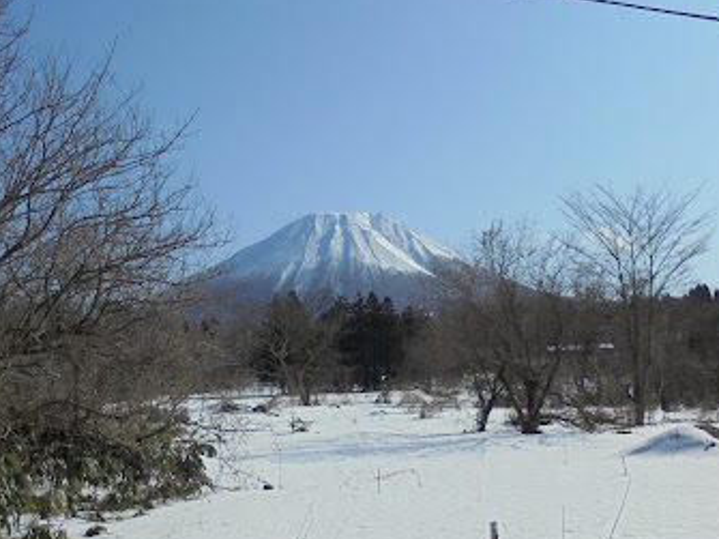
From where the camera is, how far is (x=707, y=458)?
1443 cm

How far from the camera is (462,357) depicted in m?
25.0

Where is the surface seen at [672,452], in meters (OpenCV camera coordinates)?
(4.81, 2.81, 15.77)

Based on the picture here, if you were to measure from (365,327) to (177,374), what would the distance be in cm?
5887

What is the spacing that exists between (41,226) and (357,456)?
30.8 ft

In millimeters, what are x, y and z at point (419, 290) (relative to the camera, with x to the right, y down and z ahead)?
(1687, 613, 28626)

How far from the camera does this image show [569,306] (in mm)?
25286

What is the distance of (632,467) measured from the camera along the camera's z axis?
14.1 m

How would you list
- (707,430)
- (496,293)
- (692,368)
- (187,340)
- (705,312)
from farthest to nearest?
(705,312)
(692,368)
(496,293)
(707,430)
(187,340)

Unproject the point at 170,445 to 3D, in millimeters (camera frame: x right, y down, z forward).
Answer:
(-2412, 2246, 12692)

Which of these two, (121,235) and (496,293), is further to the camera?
(496,293)

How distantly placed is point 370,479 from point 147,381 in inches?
150

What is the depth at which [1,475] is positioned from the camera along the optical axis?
9165 millimetres

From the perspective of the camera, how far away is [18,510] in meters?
9.45

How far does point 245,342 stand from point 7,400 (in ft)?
36.0

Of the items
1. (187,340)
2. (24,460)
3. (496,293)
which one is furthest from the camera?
(496,293)

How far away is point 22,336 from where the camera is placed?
1087cm

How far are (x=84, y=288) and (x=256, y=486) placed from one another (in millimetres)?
4379

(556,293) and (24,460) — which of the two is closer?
(24,460)

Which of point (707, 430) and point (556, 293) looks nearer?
point (707, 430)

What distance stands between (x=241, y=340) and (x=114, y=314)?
24.5 feet

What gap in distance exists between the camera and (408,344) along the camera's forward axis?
207ft

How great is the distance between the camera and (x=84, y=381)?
37.0 feet
